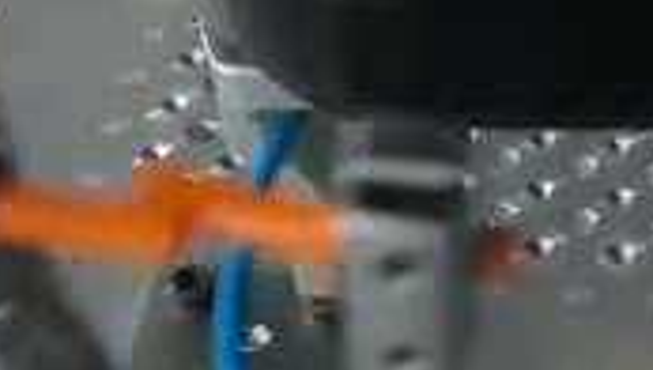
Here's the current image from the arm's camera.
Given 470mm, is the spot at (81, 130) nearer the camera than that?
Yes
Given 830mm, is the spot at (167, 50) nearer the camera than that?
Yes
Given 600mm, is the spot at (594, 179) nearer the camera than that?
Yes
